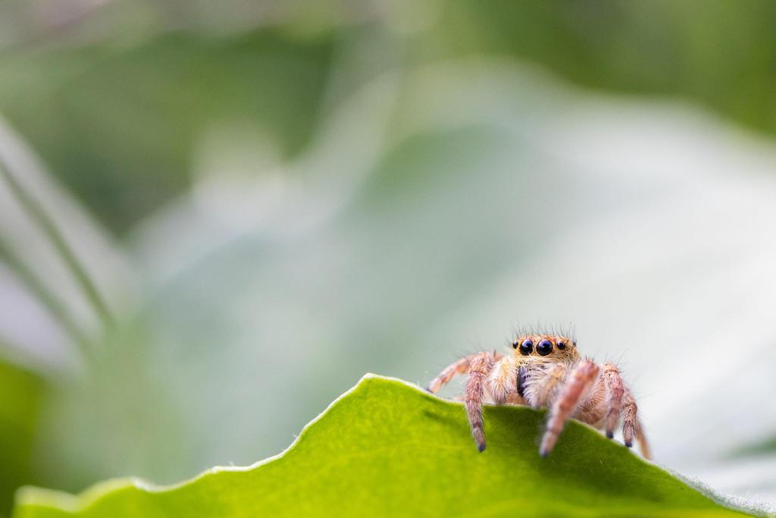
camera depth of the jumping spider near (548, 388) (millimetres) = 71
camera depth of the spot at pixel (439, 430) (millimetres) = 67
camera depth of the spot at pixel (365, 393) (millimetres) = 65
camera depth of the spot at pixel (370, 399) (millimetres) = 66
